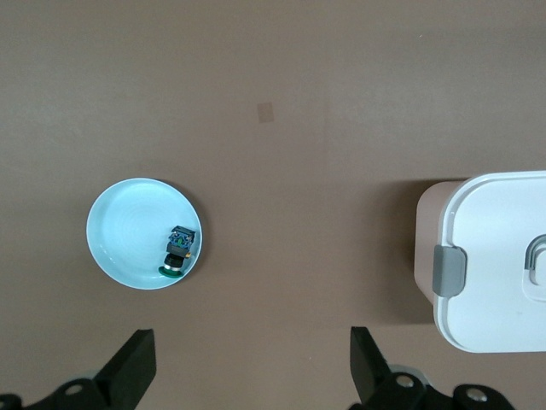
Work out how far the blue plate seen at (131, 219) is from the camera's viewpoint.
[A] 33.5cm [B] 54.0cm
B
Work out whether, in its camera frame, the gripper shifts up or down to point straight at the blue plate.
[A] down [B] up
B
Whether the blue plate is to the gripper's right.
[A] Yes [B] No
B
